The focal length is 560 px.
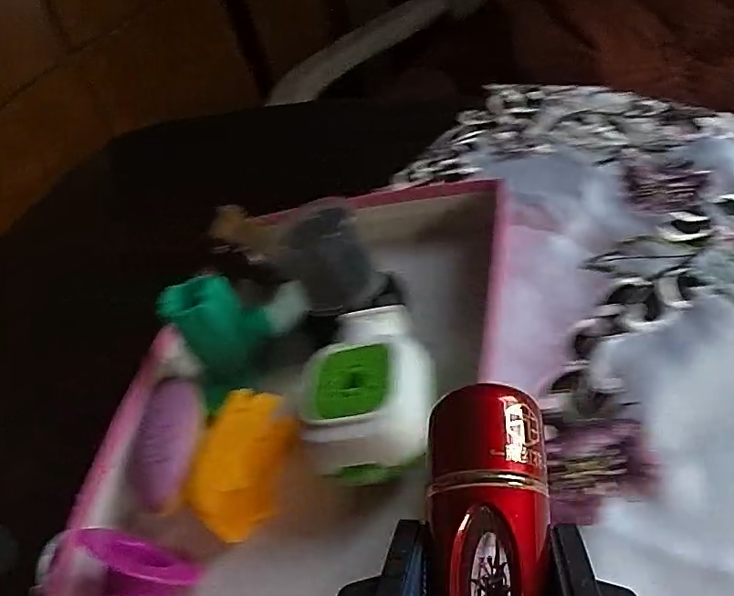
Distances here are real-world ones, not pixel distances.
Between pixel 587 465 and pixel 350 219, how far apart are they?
149mm

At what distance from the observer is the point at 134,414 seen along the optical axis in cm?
27.5

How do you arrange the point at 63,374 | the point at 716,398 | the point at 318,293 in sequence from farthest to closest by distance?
the point at 63,374, the point at 318,293, the point at 716,398

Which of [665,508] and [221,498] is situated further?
[221,498]

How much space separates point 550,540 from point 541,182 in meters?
0.29

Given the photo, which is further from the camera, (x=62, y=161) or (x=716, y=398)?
(x=62, y=161)

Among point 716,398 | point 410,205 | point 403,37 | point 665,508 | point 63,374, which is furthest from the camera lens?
point 403,37

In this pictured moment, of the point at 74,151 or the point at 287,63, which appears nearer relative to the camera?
the point at 74,151

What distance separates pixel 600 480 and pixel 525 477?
4.39 inches

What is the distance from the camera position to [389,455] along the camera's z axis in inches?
7.65

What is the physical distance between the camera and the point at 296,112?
1.929 ft

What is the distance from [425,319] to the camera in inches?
11.06

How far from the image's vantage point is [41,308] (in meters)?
0.48

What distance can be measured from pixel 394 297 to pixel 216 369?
99mm

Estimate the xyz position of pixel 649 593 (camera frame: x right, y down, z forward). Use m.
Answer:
(0.093, 0.099, 0.152)

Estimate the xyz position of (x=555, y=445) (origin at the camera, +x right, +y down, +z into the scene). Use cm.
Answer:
(7.4, 5.8, 20.7)

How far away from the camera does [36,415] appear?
0.36 m

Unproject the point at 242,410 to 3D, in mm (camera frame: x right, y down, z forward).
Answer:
(-57, 48, 245)

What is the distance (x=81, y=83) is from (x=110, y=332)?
0.76 meters

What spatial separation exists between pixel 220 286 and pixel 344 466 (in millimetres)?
118

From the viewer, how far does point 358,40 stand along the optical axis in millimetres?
816

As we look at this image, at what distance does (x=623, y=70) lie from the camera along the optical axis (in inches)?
21.09

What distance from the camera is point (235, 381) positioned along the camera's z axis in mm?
286
